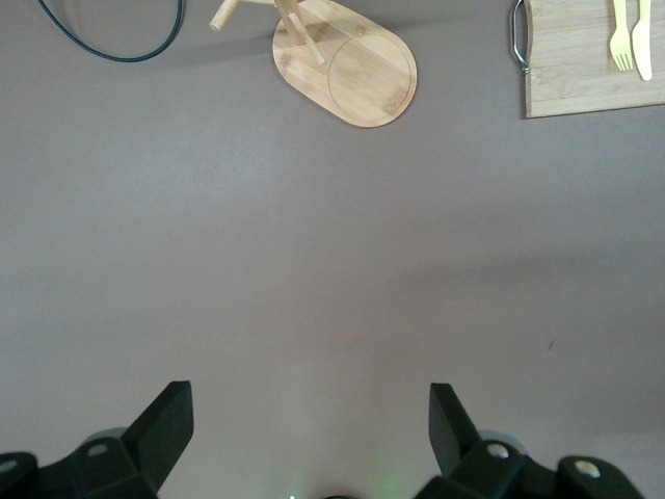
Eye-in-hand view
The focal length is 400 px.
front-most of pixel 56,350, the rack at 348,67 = The rack at 348,67.
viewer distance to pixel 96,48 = 591 mm.
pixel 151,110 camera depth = 605 mm.
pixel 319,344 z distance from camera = 661 mm.
